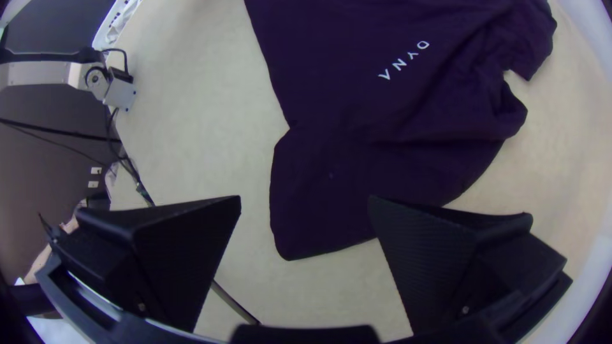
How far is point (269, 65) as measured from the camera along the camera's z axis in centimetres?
23.4

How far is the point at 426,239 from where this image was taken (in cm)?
6.1

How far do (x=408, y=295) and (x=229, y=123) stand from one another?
0.24 m

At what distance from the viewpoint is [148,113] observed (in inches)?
11.81

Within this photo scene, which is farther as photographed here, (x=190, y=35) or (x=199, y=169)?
(x=190, y=35)

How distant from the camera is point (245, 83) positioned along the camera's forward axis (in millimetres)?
248

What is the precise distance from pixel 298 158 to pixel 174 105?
0.708 feet

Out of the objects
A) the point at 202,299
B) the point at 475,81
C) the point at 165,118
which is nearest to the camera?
the point at 202,299

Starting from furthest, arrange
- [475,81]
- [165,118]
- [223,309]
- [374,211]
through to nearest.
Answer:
[165,118], [223,309], [475,81], [374,211]

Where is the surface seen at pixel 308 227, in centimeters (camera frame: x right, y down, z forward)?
(0.2, 7.6, 19.5)

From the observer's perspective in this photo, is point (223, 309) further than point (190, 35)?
No

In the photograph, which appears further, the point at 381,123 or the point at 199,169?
the point at 199,169

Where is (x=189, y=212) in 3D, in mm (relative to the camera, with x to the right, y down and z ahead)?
(-39, 22, 63)

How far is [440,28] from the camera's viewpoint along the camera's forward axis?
0.17 metres

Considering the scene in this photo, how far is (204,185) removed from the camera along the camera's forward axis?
0.25 metres

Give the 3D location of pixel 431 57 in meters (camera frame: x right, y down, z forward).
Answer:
(0.113, -0.081, 0.163)

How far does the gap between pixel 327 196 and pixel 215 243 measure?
0.13m

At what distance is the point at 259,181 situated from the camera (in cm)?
23.3

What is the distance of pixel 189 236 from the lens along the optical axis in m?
0.06

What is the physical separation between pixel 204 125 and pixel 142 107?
174 mm

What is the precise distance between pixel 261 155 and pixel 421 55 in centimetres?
19.3

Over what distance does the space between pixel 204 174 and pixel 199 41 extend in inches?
7.98

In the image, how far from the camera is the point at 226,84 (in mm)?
256
